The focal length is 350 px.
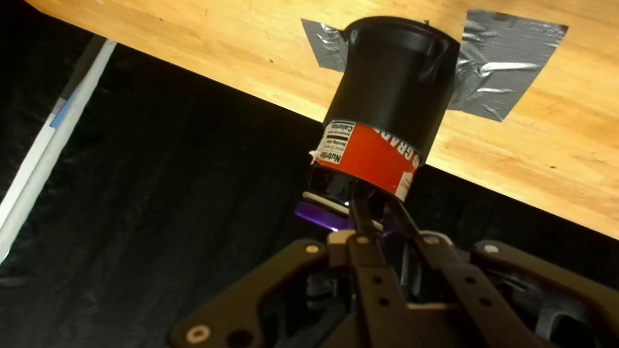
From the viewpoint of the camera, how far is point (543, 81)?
0.225 metres

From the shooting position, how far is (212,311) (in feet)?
0.298

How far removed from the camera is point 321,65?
33.6 cm

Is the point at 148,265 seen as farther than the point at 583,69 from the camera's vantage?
Yes

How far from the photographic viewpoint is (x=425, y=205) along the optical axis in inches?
27.58

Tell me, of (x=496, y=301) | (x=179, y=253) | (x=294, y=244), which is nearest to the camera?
(x=496, y=301)

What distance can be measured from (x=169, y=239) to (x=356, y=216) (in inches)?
27.88

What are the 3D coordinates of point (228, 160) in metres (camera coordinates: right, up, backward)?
(-0.183, 0.033, -0.783)

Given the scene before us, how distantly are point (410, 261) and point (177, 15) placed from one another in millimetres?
354

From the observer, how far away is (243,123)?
796mm

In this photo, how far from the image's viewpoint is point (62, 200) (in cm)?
80.7

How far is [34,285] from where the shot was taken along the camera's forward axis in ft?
2.553

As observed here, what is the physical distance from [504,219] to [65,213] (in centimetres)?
93.4

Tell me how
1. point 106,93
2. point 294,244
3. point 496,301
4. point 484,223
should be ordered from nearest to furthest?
point 496,301 → point 294,244 → point 484,223 → point 106,93

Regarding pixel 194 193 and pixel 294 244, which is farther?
pixel 194 193

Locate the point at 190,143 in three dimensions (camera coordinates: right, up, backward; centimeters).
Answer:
(-27.3, 7.3, -80.0)

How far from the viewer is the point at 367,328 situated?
0.076 metres

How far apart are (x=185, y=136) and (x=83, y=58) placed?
29.5 centimetres

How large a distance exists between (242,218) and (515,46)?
0.635 metres

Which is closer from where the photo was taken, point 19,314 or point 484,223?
point 484,223

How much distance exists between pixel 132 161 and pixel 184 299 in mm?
331

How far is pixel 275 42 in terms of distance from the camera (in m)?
0.331

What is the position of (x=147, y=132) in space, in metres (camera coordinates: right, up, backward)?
(-0.376, 0.099, -0.815)
